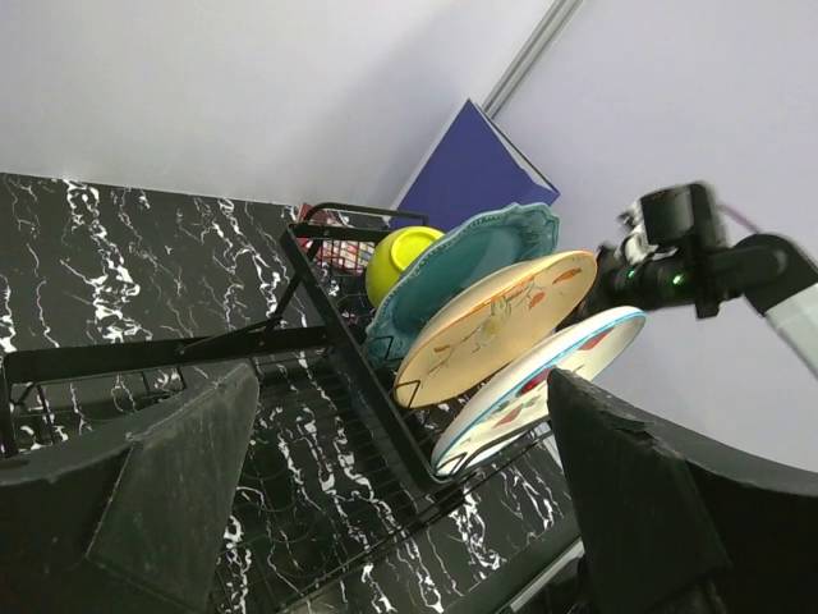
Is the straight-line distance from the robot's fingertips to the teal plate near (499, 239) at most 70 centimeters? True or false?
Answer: True
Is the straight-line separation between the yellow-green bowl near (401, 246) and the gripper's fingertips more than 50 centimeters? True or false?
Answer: False
